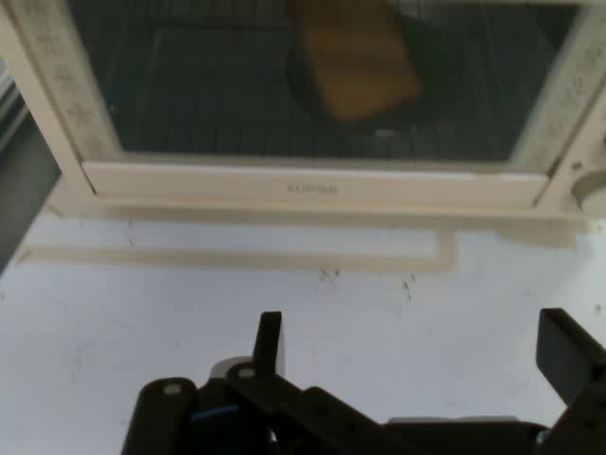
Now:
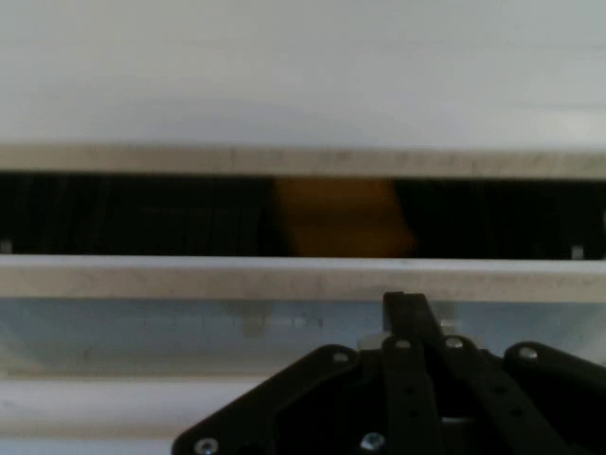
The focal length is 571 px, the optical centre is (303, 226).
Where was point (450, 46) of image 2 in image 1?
out of view
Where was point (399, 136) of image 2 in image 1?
out of view
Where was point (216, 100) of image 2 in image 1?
out of view
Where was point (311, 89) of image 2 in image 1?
out of view
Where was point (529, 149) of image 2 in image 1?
out of view
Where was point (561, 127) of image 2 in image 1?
out of view
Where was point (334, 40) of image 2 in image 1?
out of view
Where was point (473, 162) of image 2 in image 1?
out of view
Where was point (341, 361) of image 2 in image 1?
on the gripper
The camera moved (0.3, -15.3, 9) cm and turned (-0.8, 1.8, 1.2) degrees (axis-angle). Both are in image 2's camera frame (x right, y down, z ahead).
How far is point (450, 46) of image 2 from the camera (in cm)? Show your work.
In image 1: out of view, so can't triangulate
Estimated depth ≈ 23.5 cm
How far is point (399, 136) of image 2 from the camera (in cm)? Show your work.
In image 1: out of view, so can't triangulate
Estimated depth ≈ 20.9 cm
